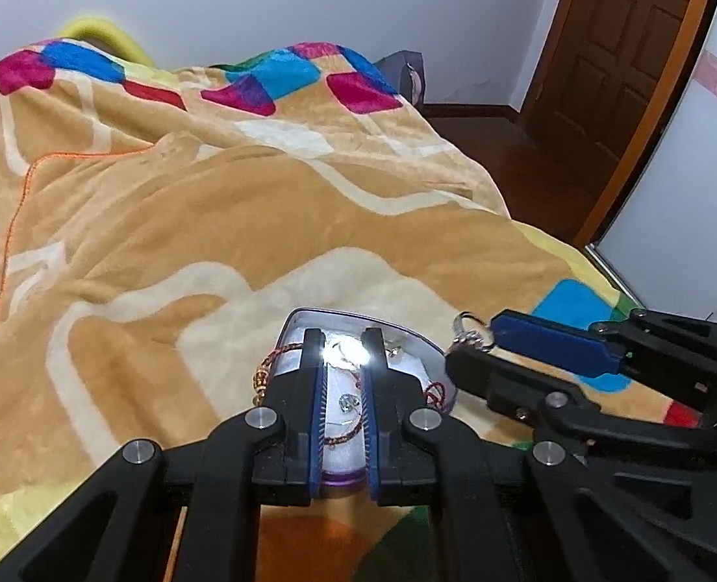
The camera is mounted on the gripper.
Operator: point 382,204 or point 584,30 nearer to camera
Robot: Pretty sure it's point 382,204.
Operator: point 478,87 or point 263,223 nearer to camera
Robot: Pretty sure it's point 263,223.
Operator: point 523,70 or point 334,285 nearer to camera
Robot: Pretty sure it's point 334,285.
